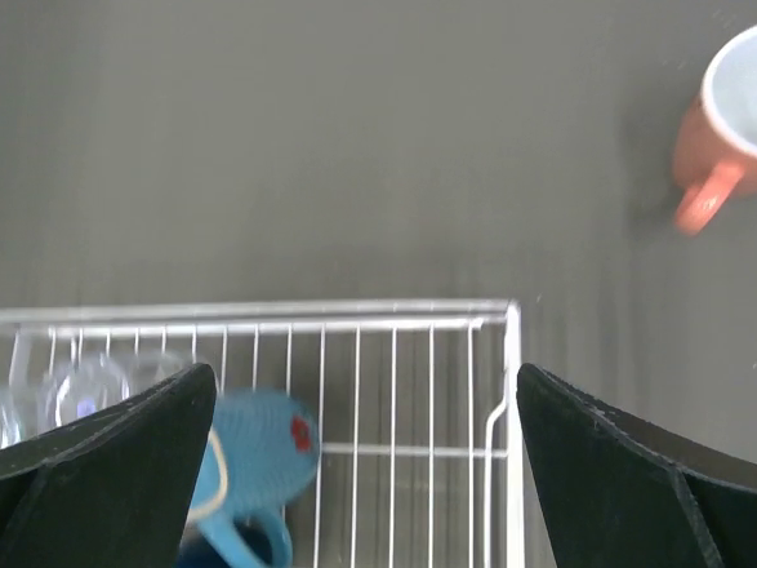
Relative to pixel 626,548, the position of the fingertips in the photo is higher.
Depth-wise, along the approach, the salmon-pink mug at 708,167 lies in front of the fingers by 18.1 cm.
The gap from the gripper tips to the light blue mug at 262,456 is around 16.2 cm.
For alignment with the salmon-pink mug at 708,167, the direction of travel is right.
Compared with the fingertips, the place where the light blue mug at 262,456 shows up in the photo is lower.
